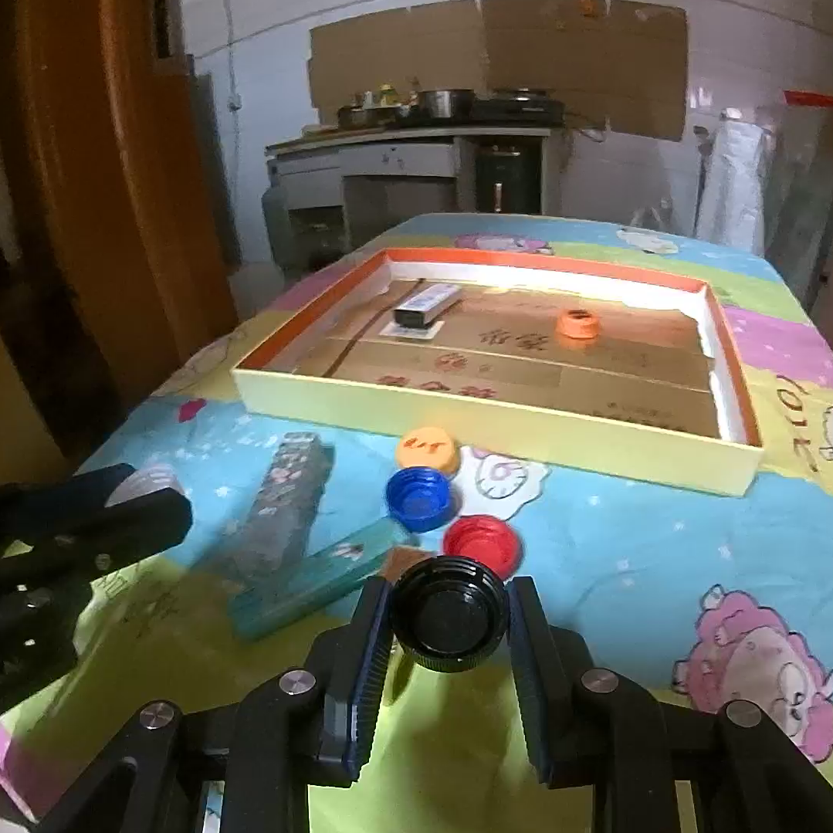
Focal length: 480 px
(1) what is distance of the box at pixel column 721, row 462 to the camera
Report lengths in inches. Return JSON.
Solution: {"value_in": 7.9}
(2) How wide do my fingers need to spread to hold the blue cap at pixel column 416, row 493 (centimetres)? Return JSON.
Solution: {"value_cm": 2.9}
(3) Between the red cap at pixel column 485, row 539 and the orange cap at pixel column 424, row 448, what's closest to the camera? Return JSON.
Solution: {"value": "red cap"}
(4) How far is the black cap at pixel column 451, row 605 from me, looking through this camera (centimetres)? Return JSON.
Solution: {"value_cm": 11.5}
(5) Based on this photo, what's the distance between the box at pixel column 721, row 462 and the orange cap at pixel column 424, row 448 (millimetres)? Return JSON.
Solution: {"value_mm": 143}
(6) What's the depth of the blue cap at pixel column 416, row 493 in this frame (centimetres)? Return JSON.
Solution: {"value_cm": 22.2}
